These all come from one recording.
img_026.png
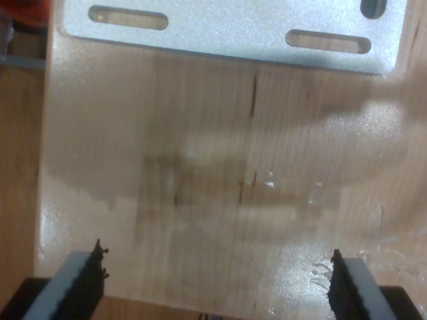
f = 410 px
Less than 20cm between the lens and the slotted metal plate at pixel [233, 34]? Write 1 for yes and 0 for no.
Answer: 1
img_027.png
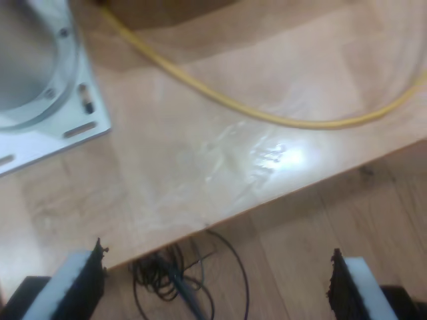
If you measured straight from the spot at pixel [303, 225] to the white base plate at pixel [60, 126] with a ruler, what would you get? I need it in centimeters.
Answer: 85.8cm
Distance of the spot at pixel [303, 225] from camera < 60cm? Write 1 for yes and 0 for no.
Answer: 0
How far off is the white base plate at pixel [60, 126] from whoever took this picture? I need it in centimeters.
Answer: 34.7cm
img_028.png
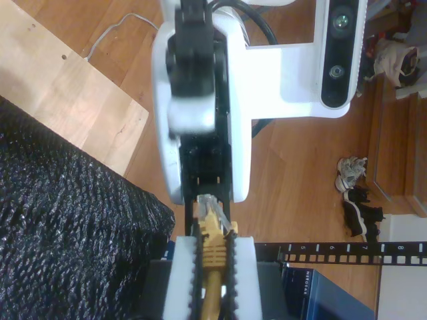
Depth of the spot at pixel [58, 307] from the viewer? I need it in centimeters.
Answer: 51.5cm
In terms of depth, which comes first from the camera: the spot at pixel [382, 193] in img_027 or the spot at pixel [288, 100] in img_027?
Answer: The spot at pixel [288, 100] in img_027
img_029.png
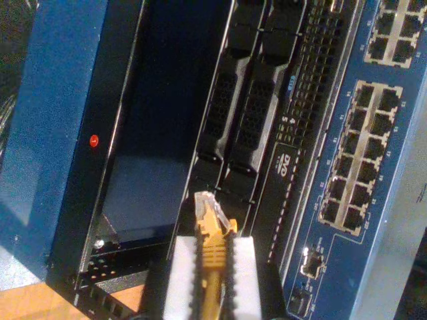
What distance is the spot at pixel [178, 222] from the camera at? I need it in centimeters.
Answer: 29.5cm
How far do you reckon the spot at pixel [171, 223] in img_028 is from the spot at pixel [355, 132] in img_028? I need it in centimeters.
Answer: 335.5cm
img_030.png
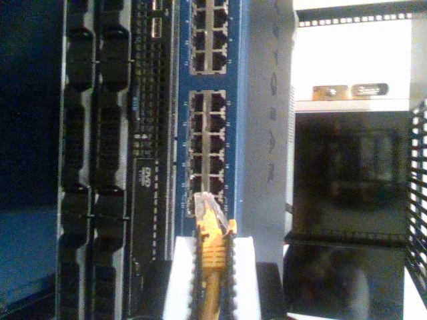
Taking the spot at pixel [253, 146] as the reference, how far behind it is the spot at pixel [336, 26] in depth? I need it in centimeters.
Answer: 55.9cm
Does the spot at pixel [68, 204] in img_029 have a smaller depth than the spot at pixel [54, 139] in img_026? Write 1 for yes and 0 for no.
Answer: 0
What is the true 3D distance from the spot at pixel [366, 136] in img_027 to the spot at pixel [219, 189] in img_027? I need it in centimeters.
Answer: 13.2cm
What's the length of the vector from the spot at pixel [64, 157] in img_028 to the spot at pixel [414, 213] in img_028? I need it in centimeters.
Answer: 385.7cm
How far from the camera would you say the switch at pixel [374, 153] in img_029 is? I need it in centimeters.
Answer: 23.5cm
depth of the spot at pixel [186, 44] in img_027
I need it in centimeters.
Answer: 36.0cm
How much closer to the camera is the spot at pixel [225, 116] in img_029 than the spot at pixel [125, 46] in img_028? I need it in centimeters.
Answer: 163.7cm
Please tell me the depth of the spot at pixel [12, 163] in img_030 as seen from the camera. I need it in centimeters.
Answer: 42.0cm
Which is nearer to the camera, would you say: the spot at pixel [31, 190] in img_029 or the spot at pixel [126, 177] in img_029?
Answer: The spot at pixel [31, 190] in img_029
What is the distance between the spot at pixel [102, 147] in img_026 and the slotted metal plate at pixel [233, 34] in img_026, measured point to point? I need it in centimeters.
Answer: 7.3cm
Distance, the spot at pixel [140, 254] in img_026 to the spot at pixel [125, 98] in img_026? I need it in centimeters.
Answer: 7.0cm
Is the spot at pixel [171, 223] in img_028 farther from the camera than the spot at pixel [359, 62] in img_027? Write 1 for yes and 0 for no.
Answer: 1
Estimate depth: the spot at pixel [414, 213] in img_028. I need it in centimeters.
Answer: 378.9cm
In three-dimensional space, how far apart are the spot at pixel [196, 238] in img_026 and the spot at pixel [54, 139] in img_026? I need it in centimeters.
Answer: 7.4cm
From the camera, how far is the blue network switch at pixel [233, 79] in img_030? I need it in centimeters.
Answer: 27.3cm
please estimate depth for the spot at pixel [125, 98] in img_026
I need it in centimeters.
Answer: 17.1cm
